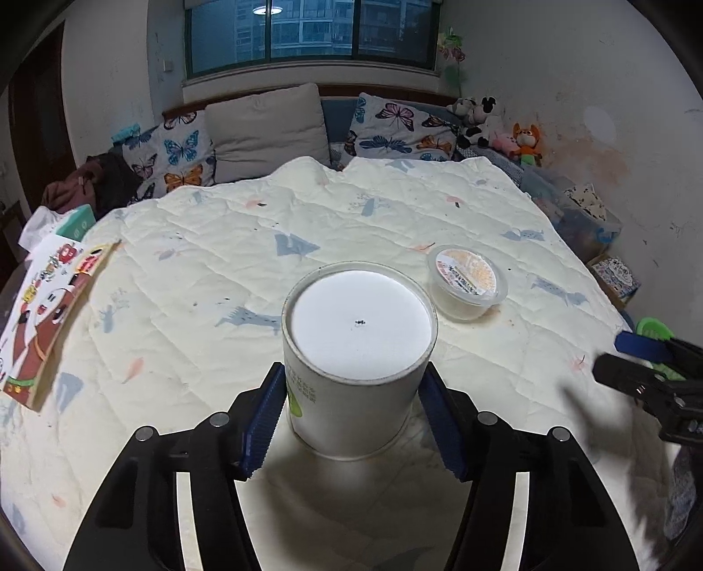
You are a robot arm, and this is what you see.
### The quilt near column 308, row 211 and point column 215, row 92: which one is nearer to the camera?
The quilt near column 308, row 211 is in front.

### Checking: how far is the upturned paper cup near column 358, row 356 from my camera right now?
The depth is 86 millimeters.

### For this photo, is point column 259, row 113 or point column 203, row 315 closer to the camera?
Point column 203, row 315 is the nearer one.

### camera to point column 169, row 359 distance pls
Approximately 170 millimeters.

